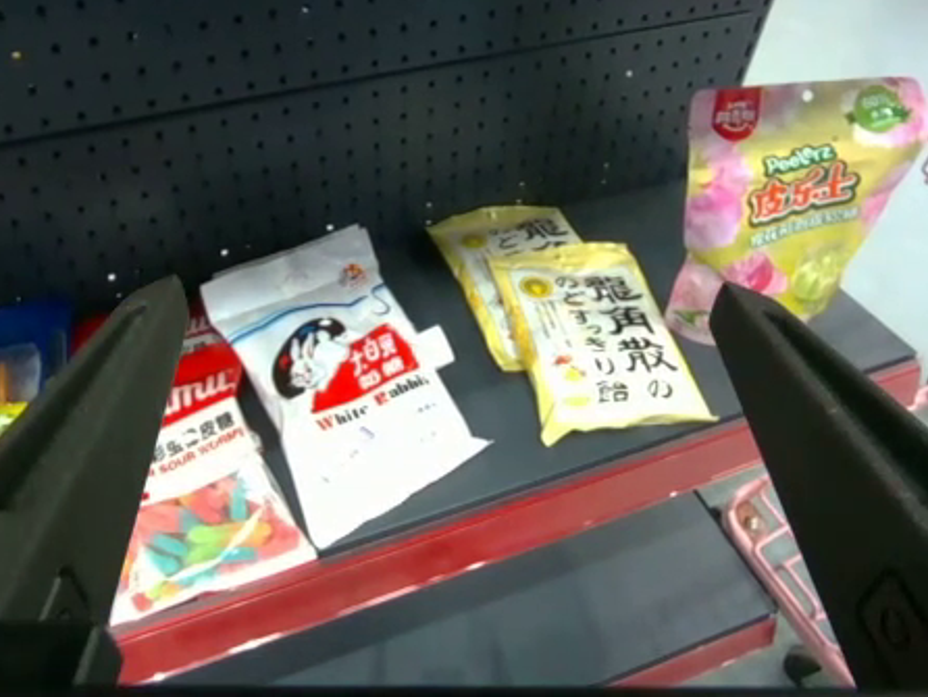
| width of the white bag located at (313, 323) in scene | 11.9 cm |
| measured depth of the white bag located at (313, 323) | 50.2 cm |
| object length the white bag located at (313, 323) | 20.5 cm |
